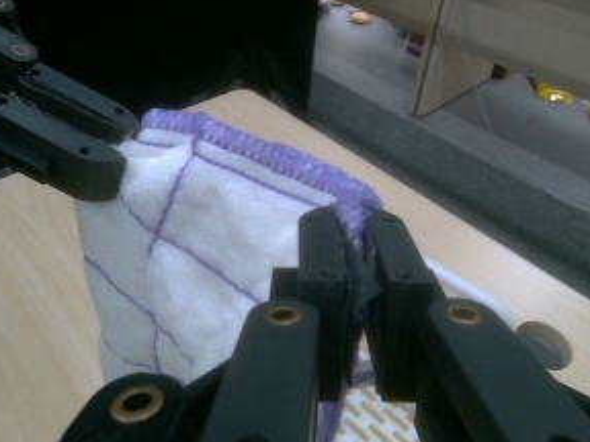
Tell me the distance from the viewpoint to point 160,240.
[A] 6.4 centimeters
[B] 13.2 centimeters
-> B
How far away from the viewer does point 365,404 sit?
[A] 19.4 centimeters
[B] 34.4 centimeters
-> B
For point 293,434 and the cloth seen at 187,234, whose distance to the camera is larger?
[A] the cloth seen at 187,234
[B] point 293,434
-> A
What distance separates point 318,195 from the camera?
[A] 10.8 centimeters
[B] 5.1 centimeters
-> A
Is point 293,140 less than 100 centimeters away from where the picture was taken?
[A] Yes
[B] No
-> A
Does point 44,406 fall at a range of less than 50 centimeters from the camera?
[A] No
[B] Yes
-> B
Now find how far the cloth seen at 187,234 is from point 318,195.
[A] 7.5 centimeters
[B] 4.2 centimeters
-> B
